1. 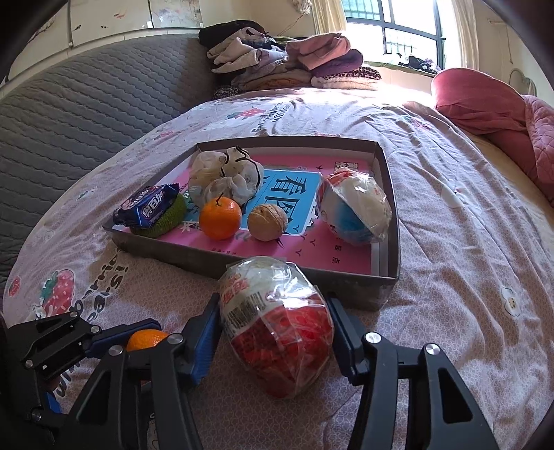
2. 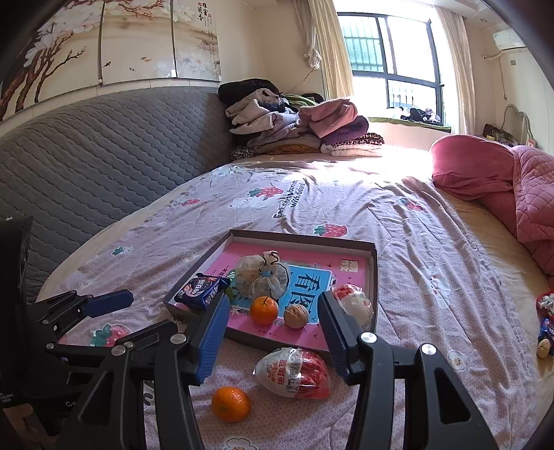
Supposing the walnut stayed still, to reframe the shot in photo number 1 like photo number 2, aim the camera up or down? up
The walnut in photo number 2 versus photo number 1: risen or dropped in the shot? dropped
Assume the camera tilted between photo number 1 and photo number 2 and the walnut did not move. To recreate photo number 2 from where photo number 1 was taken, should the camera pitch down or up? up
